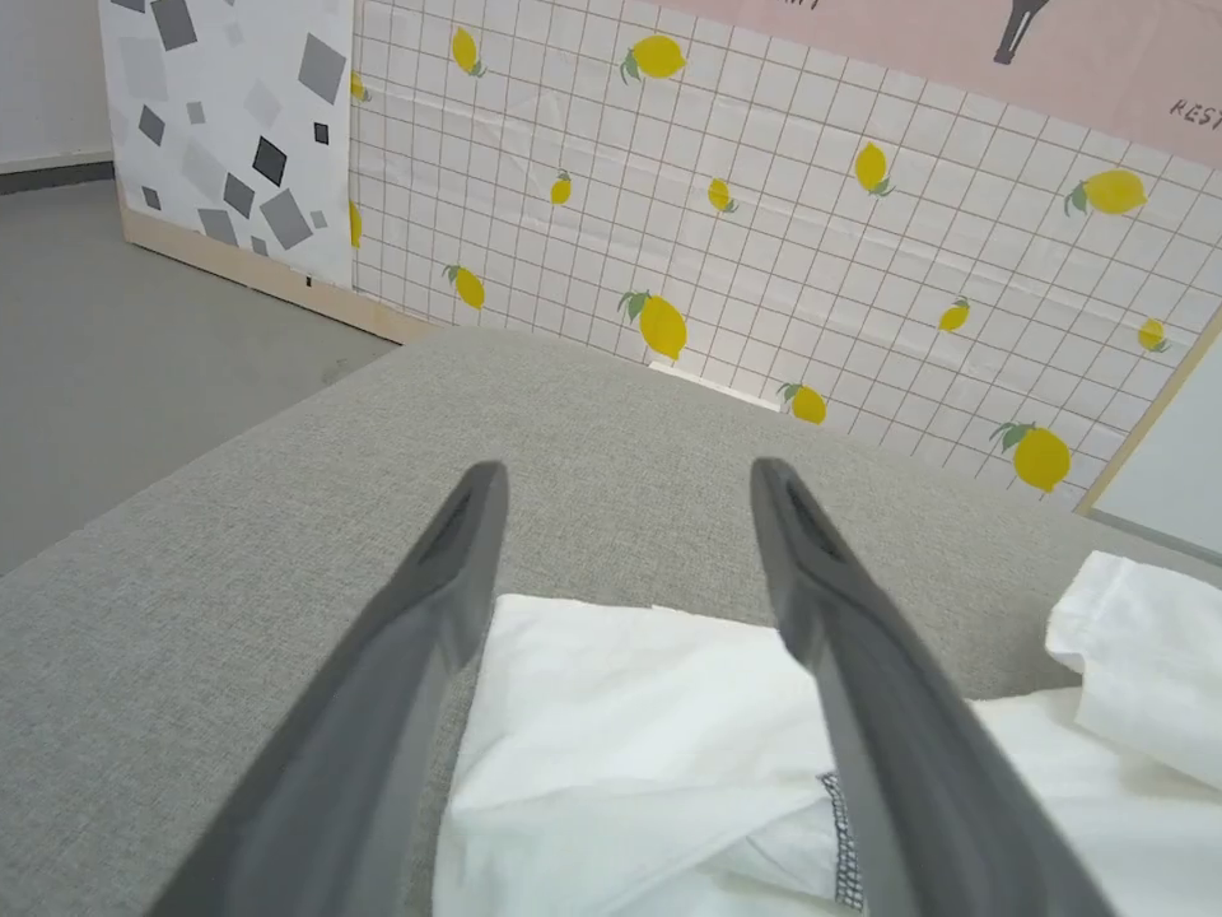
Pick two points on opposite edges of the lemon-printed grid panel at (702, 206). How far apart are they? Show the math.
True size ~ 121.8 cm
Opposite edges: (355, 102), (1185, 351)
Size in pixels = sqrt((1185 - 355)**2 + (351 - 102)**2) = 867 px
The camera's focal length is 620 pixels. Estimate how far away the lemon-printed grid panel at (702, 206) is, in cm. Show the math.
Distance from the camera = focal length * true size / size in pixels = 620 * 121.8 / 867 = 87.1 cm
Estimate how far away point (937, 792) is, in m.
0.056
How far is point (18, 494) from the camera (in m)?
0.699
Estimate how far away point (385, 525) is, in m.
0.275
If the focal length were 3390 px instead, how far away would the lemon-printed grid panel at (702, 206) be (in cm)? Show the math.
Distance from the camera = focal length * true size / size in pixels = 3390 * 121.8 / 867 = 476.2 cm
